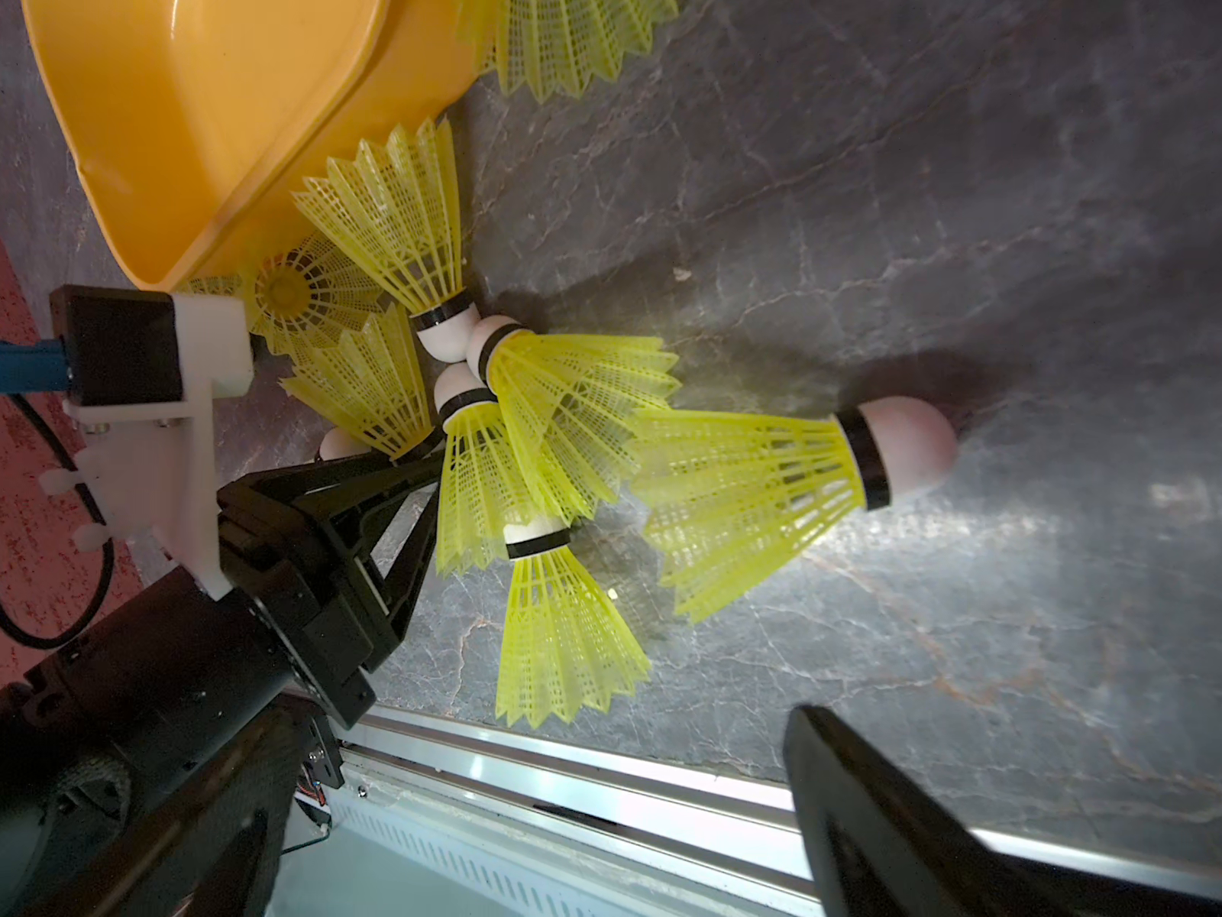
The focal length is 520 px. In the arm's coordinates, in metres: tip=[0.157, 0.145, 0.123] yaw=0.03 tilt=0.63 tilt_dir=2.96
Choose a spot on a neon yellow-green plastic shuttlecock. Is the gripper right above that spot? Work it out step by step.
Neon yellow-green plastic shuttlecock: pixel (551, 43)
Where the gripper would land: (729, 507)
Error right in the picture ~ -0.066 m
Error up in the picture ~ 0.137 m
Picture right, in the arm's axes = (cos(yaw), sin(yaw)) = (cos(0.03), sin(0.03)) = (1.000, 0.030)
Picture up, in the arm's axes = (-sin(yaw), cos(yaw)) = (-0.030, 1.000)
Move = error right * picture right + error up * picture up = -0.066 * (1.000, 0.030) + 0.137 * (-0.030, 1.000) = (-0.070, 0.135) m
Target = tip + move = (0.157, 0.145) + (-0.070, 0.135) = (0.087, 0.280) m
Length of the move = sqrt((-0.070)**2 + 0.135**2) = 0.152 m
Lined up (within 0.02 m)? 0.152 >= 0.02, so no
